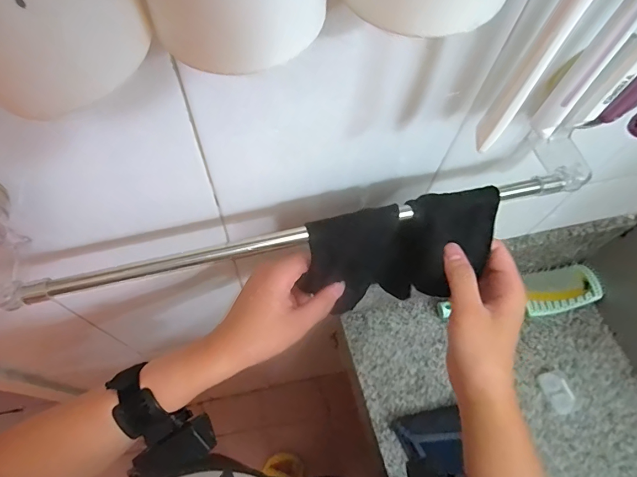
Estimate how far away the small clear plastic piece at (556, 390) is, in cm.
59.5
